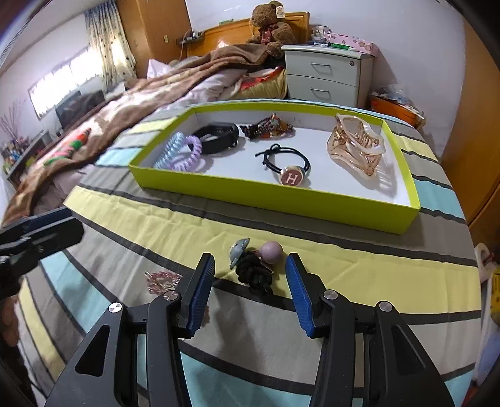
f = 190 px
> If the mauve bead located at (272, 250) stays put and the small pink sparkly clip located at (162, 280) is nudged so they separate, which way is the small pink sparkly clip located at (162, 280) nudged, left or right, as the camera sees it?
left
> To find the grey disc charm located at (238, 250) in the image after spotting the small pink sparkly clip located at (162, 280), should I look right or left?
right
